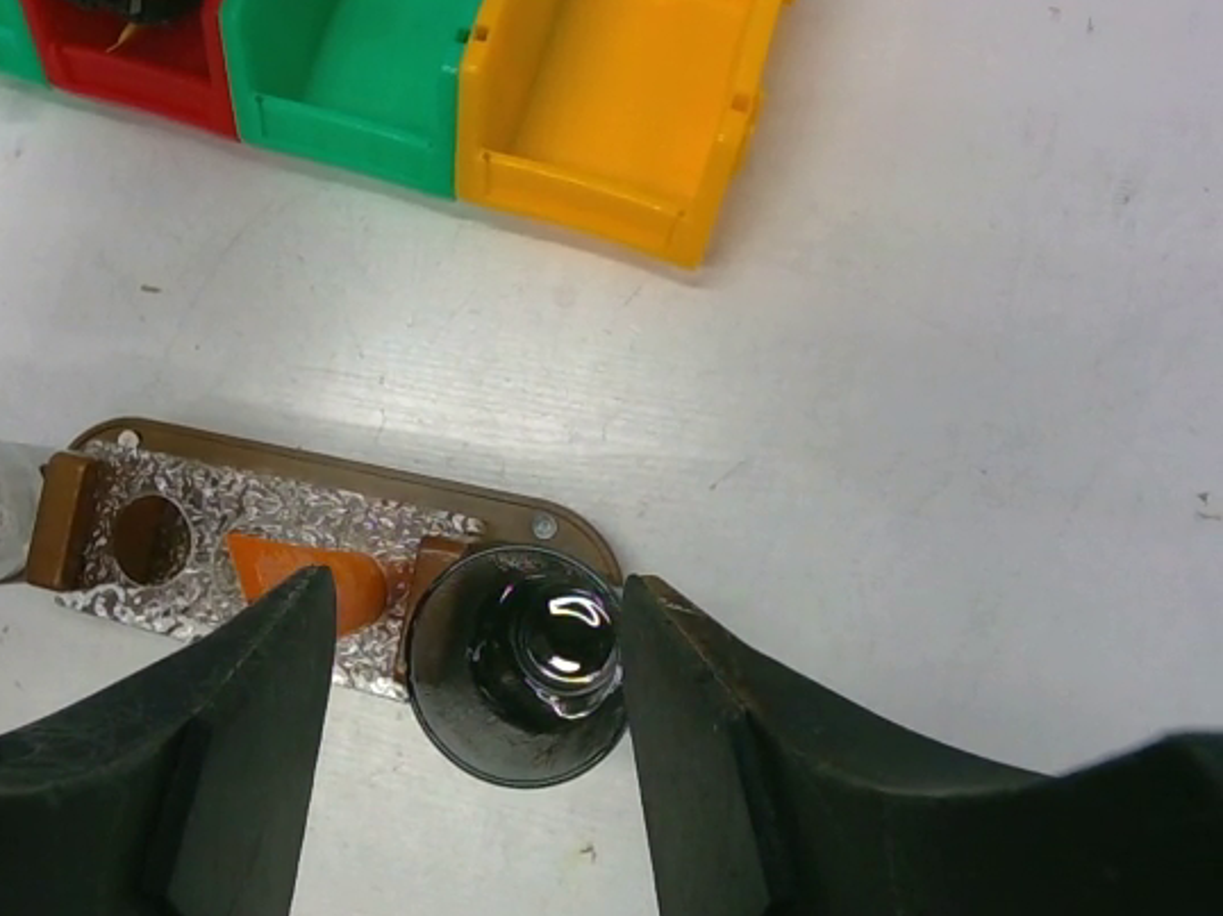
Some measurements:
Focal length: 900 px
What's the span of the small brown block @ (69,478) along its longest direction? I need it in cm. 5.8 cm
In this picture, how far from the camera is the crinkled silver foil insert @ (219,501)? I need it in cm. 37.8 cm
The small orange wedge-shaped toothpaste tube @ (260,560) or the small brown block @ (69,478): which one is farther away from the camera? the small brown block
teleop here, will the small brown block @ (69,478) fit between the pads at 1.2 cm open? no
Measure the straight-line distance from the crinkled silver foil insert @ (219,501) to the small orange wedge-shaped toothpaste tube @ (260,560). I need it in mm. 106 mm
